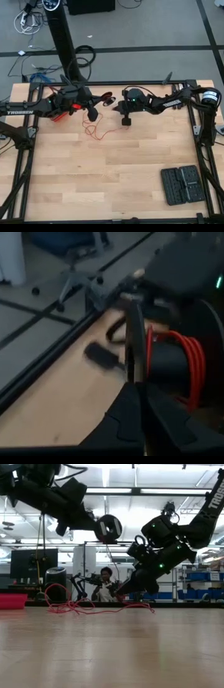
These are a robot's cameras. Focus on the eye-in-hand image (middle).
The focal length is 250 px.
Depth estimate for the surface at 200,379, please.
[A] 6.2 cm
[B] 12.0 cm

[B] 12.0 cm

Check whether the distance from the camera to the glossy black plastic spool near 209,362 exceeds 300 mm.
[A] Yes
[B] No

[B] No

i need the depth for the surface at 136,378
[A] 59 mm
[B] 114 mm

[B] 114 mm

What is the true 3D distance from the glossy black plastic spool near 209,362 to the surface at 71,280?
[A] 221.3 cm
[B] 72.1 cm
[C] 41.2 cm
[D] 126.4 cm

[A] 221.3 cm

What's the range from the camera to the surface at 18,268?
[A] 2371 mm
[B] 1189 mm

[A] 2371 mm

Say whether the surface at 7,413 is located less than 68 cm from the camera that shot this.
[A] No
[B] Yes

[B] Yes

